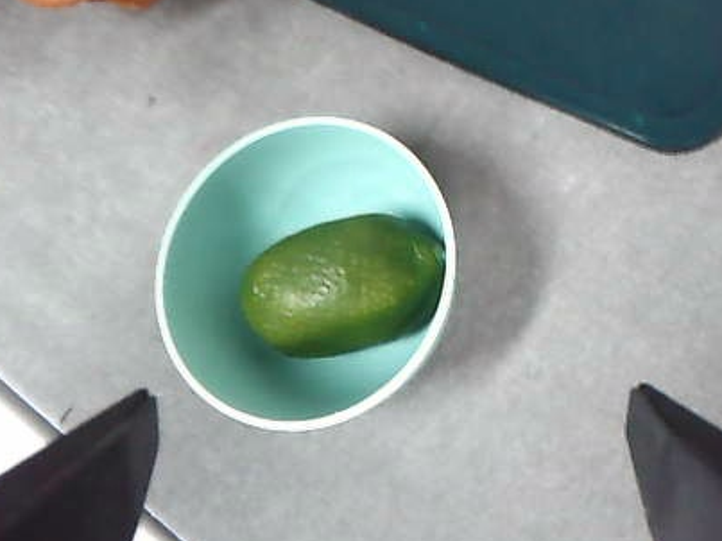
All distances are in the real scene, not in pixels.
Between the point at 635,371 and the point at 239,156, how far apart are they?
177mm

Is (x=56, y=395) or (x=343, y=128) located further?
(x=56, y=395)

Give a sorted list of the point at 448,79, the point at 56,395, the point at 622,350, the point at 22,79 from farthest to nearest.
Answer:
the point at 22,79 > the point at 56,395 > the point at 448,79 > the point at 622,350

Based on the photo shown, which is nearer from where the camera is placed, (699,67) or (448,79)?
(699,67)

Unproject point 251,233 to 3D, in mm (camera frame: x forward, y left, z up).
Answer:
(355, 48, 16)

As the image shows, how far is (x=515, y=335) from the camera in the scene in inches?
12.89

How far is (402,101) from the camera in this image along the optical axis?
0.367 meters

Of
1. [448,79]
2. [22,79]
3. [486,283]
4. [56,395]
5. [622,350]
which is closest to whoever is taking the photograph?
[622,350]

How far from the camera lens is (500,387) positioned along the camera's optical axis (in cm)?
32.5

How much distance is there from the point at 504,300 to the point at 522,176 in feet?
0.177

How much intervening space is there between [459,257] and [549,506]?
10.4cm

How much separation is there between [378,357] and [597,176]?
0.384ft

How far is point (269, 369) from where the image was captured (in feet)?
1.091

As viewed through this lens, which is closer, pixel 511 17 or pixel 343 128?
pixel 343 128

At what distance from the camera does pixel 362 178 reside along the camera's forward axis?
0.344m

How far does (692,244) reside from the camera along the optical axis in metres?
0.311

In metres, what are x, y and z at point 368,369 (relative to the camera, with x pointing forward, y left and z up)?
(0.329, -0.003, -0.040)

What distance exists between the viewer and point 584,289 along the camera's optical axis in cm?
32.1

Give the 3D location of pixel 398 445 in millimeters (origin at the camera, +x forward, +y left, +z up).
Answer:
(334, -15, -71)

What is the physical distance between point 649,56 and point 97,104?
10.81 inches

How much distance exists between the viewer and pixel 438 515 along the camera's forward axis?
0.322 meters

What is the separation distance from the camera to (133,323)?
1.271 ft

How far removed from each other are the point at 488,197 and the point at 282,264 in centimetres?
9.6
